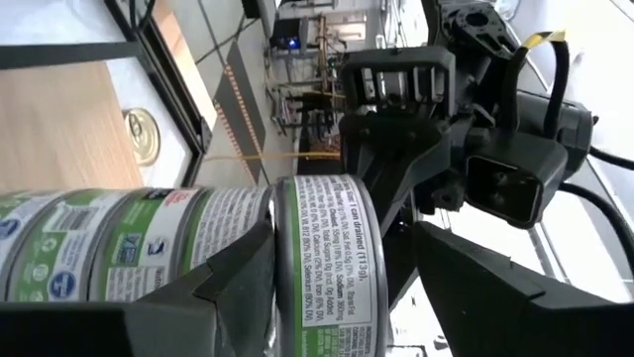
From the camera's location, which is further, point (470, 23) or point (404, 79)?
point (470, 23)

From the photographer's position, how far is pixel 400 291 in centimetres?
20.2

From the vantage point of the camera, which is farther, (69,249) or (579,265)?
(579,265)

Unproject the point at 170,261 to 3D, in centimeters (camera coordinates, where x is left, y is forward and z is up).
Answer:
(5.9, 12.4, -3.1)

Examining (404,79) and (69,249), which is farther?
(404,79)

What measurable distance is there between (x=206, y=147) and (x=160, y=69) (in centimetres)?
20.4

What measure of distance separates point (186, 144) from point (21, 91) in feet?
1.599

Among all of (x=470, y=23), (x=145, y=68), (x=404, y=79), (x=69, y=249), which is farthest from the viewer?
(x=145, y=68)

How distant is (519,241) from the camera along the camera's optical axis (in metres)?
2.942

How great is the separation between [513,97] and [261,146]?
419.2 cm

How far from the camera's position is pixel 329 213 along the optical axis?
0.346ft

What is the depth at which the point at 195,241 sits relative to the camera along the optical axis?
130mm

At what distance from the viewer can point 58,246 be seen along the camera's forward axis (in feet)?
0.415

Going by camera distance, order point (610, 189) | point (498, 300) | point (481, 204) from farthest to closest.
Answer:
point (610, 189) > point (481, 204) > point (498, 300)

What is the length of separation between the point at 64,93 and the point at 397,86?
0.740 feet

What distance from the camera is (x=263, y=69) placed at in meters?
4.435

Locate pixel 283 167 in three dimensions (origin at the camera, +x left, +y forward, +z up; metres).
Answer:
(0.642, 5.428, 0.228)

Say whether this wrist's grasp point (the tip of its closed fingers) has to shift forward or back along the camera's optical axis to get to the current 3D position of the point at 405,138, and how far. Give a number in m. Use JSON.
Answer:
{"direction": "forward", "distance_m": 0.060}

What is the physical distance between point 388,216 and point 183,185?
1.888 ft

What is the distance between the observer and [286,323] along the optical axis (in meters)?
0.095

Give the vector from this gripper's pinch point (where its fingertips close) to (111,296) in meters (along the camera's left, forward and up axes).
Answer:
(0.089, 0.009, -0.024)

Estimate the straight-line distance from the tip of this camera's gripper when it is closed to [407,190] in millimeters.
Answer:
72

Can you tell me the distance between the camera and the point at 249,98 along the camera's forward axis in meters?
3.837

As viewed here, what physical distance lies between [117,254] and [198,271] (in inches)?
3.02

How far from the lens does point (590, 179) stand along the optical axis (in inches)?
100.83

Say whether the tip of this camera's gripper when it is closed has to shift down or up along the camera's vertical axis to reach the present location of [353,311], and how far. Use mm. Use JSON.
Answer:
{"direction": "down", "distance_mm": 21}

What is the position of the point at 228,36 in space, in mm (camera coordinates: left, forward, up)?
(942, 3209, 1454)
